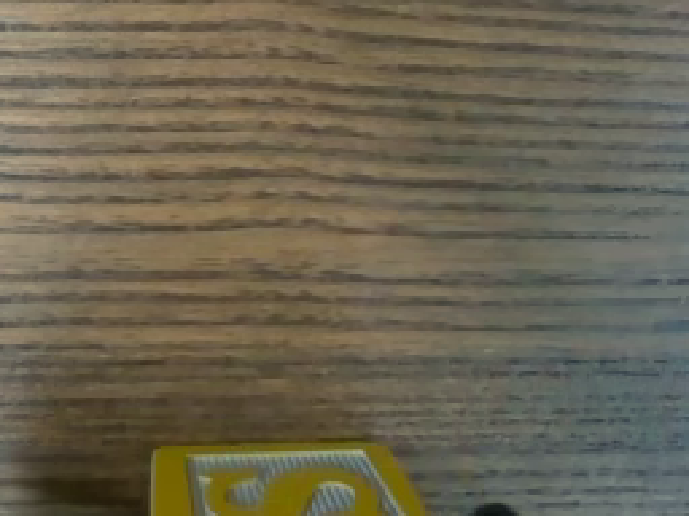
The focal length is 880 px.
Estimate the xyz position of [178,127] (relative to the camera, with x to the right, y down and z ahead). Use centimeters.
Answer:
(-2.0, -1.6, 10.2)

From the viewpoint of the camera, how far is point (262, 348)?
11.0 cm

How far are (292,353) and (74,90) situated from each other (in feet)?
0.138

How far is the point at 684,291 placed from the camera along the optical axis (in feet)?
0.394

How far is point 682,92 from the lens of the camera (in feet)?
0.378

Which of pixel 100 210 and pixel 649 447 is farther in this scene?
pixel 649 447

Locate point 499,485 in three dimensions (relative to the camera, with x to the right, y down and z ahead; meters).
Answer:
(0.020, 0.030, 0.120)

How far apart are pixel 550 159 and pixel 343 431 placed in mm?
43

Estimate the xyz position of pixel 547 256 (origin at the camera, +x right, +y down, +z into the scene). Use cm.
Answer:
(2.5, 0.0, 11.5)

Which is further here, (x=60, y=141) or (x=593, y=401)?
(x=593, y=401)

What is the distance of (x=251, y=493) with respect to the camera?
98mm

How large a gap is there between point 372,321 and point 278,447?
0.020 metres

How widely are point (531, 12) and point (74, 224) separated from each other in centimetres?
6.1

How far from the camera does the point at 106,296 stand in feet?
0.342

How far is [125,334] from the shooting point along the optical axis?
10.5cm

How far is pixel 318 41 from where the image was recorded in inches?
4.10

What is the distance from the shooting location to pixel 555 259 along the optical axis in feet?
0.379

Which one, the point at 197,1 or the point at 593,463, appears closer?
the point at 197,1

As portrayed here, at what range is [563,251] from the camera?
11.6cm

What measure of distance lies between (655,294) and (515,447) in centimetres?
2.7

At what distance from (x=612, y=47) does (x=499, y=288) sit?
33 millimetres
